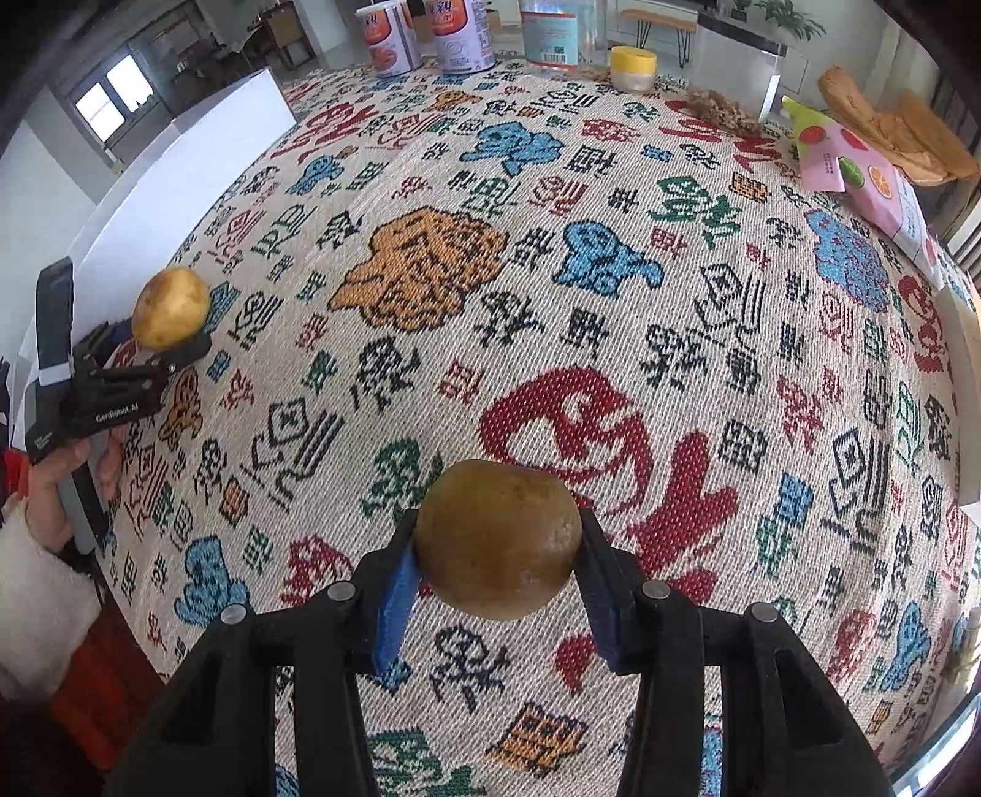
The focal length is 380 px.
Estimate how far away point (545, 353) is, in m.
0.169
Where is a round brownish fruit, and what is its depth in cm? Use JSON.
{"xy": [496, 539], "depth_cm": 9.2}
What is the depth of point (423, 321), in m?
0.183
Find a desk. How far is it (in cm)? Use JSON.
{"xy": [614, 258], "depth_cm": 18.1}
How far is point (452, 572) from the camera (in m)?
0.094
